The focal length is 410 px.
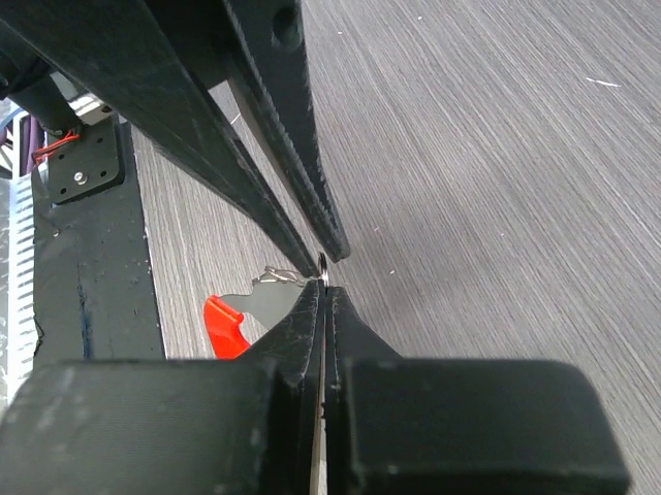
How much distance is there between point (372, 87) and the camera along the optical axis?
0.340 metres

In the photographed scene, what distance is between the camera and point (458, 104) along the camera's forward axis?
0.316 meters

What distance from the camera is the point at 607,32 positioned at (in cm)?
31.3

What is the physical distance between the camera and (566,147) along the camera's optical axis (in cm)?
28.5

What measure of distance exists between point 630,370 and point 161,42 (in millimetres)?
274

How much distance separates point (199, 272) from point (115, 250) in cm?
8.2

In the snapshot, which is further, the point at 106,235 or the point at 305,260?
the point at 106,235

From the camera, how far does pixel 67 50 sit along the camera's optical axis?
7.4 cm

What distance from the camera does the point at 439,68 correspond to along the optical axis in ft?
1.092

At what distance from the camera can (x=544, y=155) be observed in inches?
11.25

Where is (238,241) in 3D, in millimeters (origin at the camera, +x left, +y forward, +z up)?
(72, 311, 4)

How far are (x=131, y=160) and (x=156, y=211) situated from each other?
0.218ft

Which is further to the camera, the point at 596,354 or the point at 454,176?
the point at 454,176

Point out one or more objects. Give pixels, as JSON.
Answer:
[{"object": "red tag", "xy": [222, 322]}]

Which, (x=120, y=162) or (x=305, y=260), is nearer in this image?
(x=305, y=260)

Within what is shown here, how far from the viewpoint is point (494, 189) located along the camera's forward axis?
284 millimetres

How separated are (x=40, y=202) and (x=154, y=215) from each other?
4.76 inches

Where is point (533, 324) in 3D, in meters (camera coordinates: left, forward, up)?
(-0.123, 0.246, -0.047)
